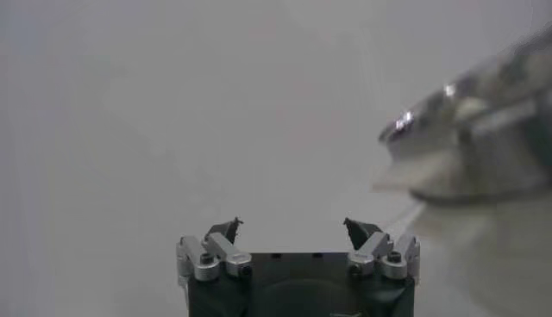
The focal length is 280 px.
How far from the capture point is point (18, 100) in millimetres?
589

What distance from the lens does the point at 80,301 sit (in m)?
0.603

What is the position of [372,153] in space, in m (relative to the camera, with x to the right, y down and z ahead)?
(0.219, -0.014, 0.655)

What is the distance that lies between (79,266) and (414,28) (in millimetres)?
913

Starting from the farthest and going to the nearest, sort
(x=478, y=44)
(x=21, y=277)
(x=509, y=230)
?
(x=478, y=44) → (x=21, y=277) → (x=509, y=230)

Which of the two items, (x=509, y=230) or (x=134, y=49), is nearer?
(x=509, y=230)

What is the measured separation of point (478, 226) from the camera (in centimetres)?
23.1

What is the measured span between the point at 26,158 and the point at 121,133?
199mm

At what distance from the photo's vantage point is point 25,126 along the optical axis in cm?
59.0

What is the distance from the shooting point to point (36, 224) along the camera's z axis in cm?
59.3

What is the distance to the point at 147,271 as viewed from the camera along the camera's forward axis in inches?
24.24

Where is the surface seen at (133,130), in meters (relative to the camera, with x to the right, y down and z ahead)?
(-0.312, -0.063, 0.611)

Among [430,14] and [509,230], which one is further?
[430,14]

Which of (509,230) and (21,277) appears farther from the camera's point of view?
(21,277)

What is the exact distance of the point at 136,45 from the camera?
61.3cm

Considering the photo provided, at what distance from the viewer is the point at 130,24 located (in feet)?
2.026

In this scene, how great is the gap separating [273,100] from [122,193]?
38.7cm

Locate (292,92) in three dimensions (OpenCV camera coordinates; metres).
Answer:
(0.035, -0.151, 0.638)

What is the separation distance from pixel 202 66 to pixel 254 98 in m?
0.134

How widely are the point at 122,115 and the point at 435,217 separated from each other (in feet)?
2.001

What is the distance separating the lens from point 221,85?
626 millimetres

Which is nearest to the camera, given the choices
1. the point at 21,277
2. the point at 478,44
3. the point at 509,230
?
the point at 509,230

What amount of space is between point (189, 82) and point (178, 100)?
0.150ft
